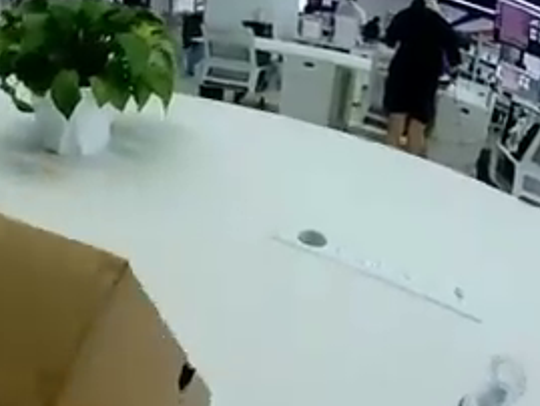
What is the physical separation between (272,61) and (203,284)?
10.638ft

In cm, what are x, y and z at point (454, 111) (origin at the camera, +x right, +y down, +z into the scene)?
(136.2, -66.9, 280.0)

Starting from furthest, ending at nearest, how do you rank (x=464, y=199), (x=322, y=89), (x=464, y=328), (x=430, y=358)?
1. (x=322, y=89)
2. (x=464, y=199)
3. (x=464, y=328)
4. (x=430, y=358)

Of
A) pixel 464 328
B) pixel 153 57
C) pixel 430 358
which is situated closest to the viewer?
pixel 430 358

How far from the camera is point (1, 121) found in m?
0.850

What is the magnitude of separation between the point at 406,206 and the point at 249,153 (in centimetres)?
31.0

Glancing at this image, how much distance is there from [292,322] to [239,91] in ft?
10.448

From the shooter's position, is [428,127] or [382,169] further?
[428,127]

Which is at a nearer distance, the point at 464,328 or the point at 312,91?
the point at 464,328

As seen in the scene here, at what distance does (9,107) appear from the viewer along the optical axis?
3.165ft

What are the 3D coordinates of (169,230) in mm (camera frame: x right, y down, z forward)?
(-125, 33, 516)

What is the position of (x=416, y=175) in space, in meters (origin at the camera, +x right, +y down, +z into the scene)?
(0.326, -0.066, 0.893)

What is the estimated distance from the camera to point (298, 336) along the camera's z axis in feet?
1.269

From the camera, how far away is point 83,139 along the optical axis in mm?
696

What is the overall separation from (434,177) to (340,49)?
4748mm

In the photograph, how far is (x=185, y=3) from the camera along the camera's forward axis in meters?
5.683

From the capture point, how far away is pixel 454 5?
545.1cm

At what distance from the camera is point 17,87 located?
68.6 centimetres

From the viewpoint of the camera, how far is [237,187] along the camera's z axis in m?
0.663

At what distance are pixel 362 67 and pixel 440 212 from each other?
8.681 ft

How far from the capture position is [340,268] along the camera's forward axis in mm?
509

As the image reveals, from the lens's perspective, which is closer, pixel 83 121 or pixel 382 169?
pixel 83 121

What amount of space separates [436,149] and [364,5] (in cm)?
396.1
